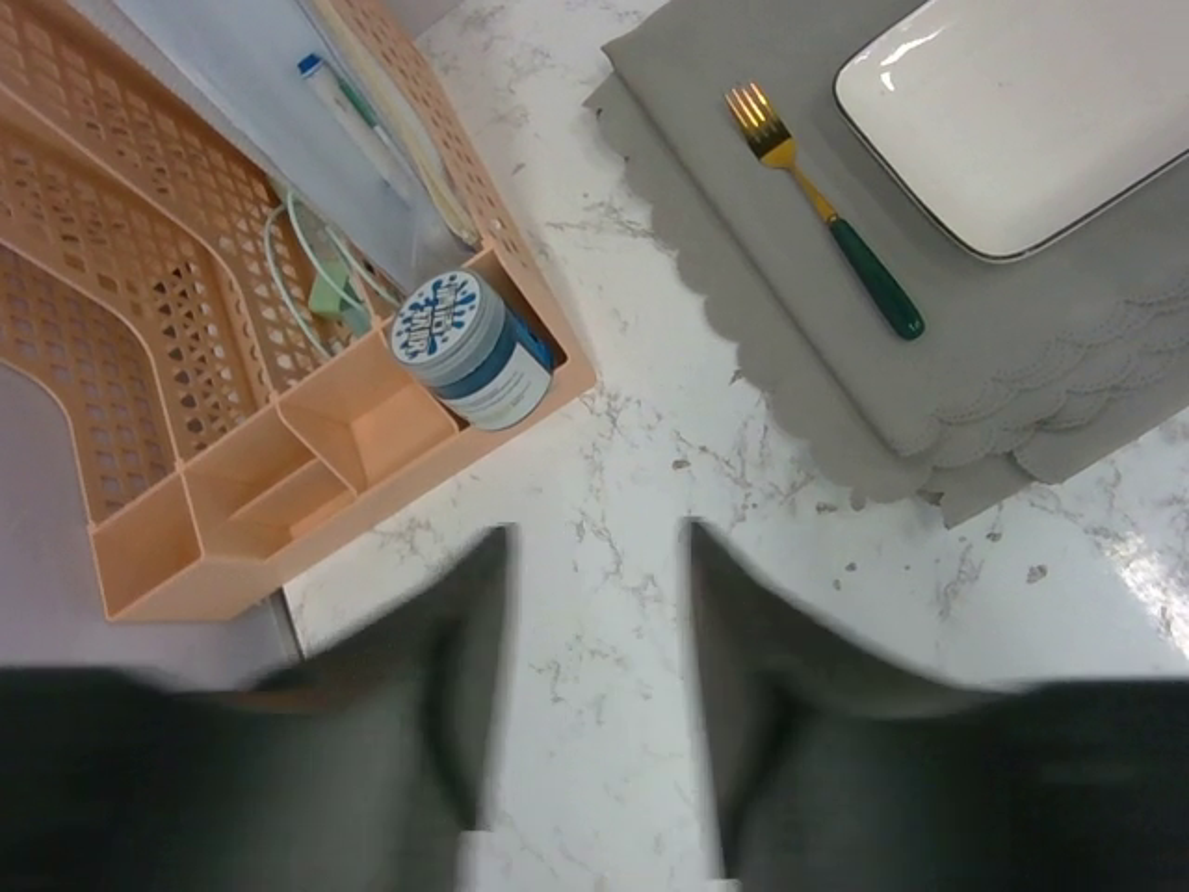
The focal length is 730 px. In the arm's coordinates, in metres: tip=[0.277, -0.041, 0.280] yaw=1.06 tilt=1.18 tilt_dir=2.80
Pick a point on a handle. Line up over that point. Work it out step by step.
Handle: at (898, 307)
Spot straight below the gripper: (789, 606)
Offset right in the picture ~ 0.070 m
Offset up in the picture ~ 0.153 m
Picture right, in the arm's axes = (cos(yaw), sin(yaw)) = (cos(1.06), sin(1.06)) = (0.489, 0.872)
Picture up, in the arm's axes = (-sin(yaw), cos(yaw)) = (-0.872, 0.489)
Move = offset right * picture right + offset up * picture up = 0.070 * (0.489, 0.872) + 0.153 * (-0.872, 0.489) = (-0.099, 0.136) m
Goal = tip + move = (0.277, -0.041) + (-0.099, 0.136) = (0.178, 0.095) m
Distance to move = sqrt((-0.099)**2 + 0.136**2) = 0.168 m
Lined up already (within 0.02 m)? 0.168 >= 0.02, so no
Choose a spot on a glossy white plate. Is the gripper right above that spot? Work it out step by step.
Glossy white plate: at (1017, 116)
Spot straight below the gripper: (789, 606)
Offset right in the picture ~ 0.140 m
Offset up in the picture ~ 0.249 m
Picture right, in the arm's axes = (cos(yaw), sin(yaw)) = (cos(1.06), sin(1.06)) = (0.489, 0.872)
Picture up, in the arm's axes = (-sin(yaw), cos(yaw)) = (-0.872, 0.489)
Move = offset right * picture right + offset up * picture up = 0.140 * (0.489, 0.872) + 0.249 * (-0.872, 0.489) = (-0.149, 0.244) m
Goal = tip + move = (0.277, -0.041) + (-0.149, 0.244) = (0.128, 0.203) m
Distance to move = sqrt((-0.149)**2 + 0.244**2) = 0.286 m
Lined up (within 0.02 m)? 0.286 >= 0.02, so no
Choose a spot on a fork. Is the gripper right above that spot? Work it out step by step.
Fork: at (770, 140)
Spot straight below the gripper: (789, 606)
Offset right in the picture ~ 0.012 m (measured in the arm's xy plane; from this camera angle, the point appears left of the landing spot)
Offset up in the picture ~ 0.271 m
Picture right, in the arm's axes = (cos(yaw), sin(yaw)) = (cos(1.06), sin(1.06)) = (0.489, 0.872)
Picture up, in the arm's axes = (-sin(yaw), cos(yaw)) = (-0.872, 0.489)
Move = offset right * picture right + offset up * picture up = 0.012 * (0.489, 0.872) + 0.271 * (-0.872, 0.489) = (-0.230, 0.143) m
Goal = tip + move = (0.277, -0.041) + (-0.230, 0.143) = (0.047, 0.102) m
Distance to move = sqrt((-0.230)**2 + 0.143**2) = 0.271 m
Lined up (within 0.02 m)? 0.271 >= 0.02, so no
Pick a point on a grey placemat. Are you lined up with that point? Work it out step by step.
Grey placemat: at (996, 363)
Spot straight below the gripper: (789, 606)
Offset right in the picture ~ 0.113 m
Offset up in the picture ~ 0.119 m
Picture right, in the arm's axes = (cos(yaw), sin(yaw)) = (cos(1.06), sin(1.06)) = (0.489, 0.872)
Picture up, in the arm's axes = (-sin(yaw), cos(yaw)) = (-0.872, 0.489)
Move = offset right * picture right + offset up * picture up = 0.113 * (0.489, 0.872) + 0.119 * (-0.872, 0.489) = (-0.049, 0.157) m
Goal = tip + move = (0.277, -0.041) + (-0.049, 0.157) = (0.228, 0.116) m
Distance to move = sqrt((-0.049)**2 + 0.157**2) = 0.164 m
Lined up (within 0.02 m)? 0.164 >= 0.02, so no
